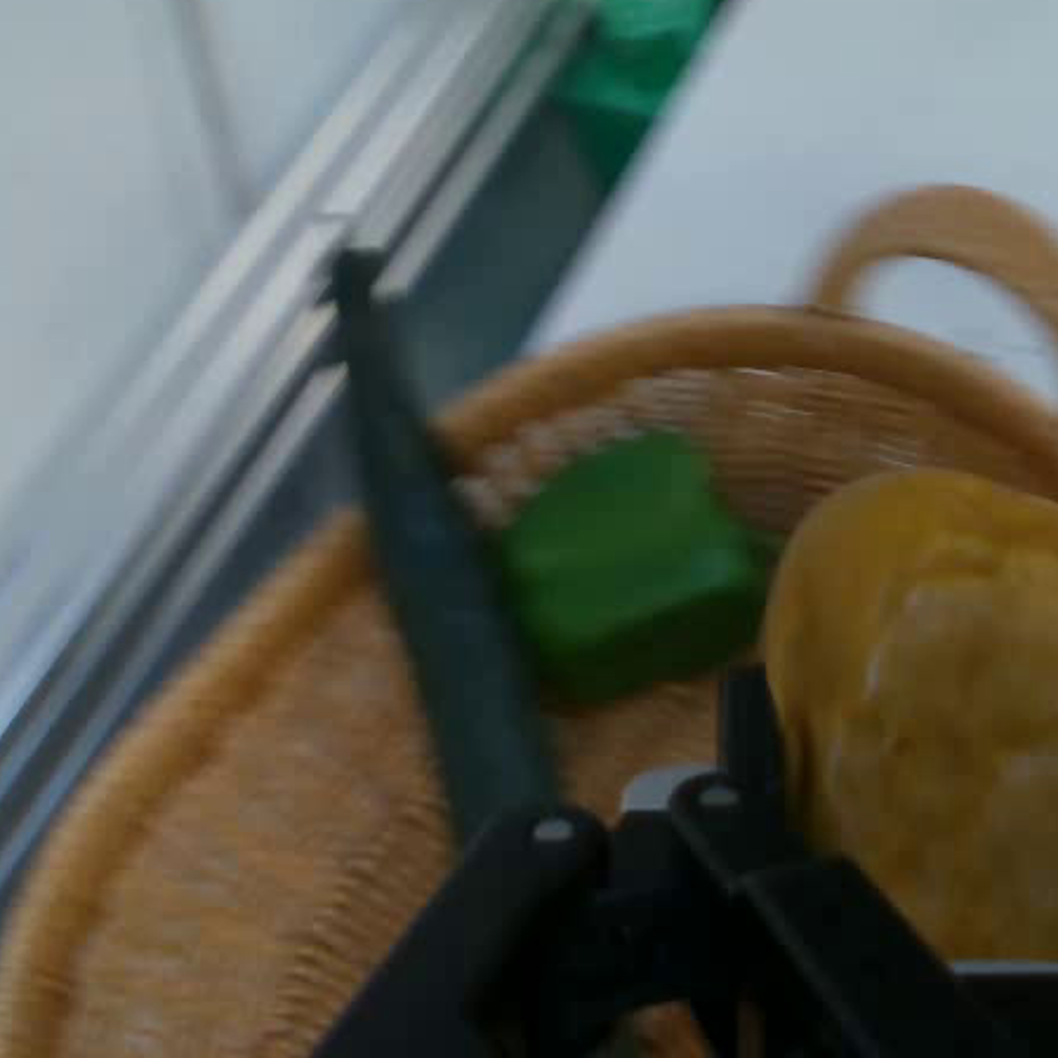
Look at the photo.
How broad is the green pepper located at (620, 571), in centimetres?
Looks like 7.5 cm.
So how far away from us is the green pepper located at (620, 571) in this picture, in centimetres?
Looks like 42.1 cm.
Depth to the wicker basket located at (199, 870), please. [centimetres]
The wicker basket located at (199, 870) sits about 42.7 cm away.
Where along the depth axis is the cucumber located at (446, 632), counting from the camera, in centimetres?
40.4 cm from the camera.
